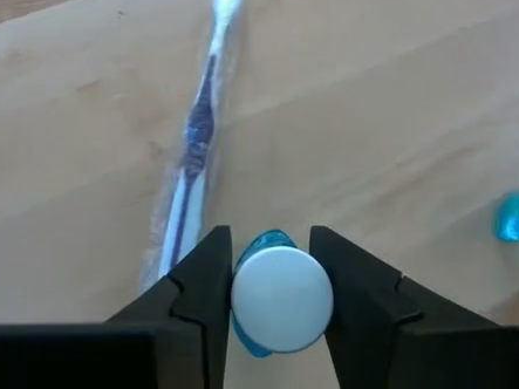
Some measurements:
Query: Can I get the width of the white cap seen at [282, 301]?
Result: 2.2 cm.
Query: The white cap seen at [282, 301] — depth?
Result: 8.2 cm.
